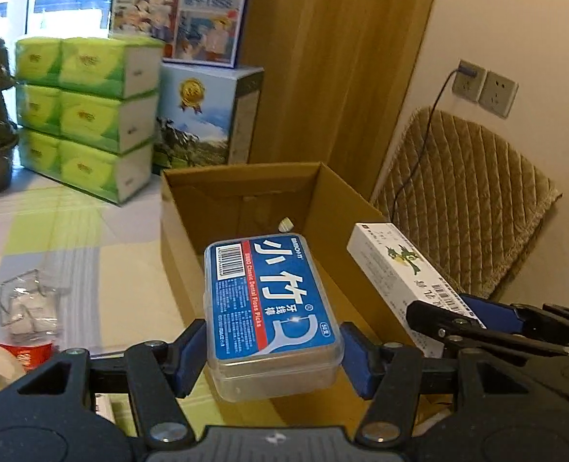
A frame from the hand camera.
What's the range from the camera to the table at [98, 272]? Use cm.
~40.4 cm.
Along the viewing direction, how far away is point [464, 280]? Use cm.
~71.8 cm.
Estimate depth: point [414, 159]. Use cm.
~82.7 cm.
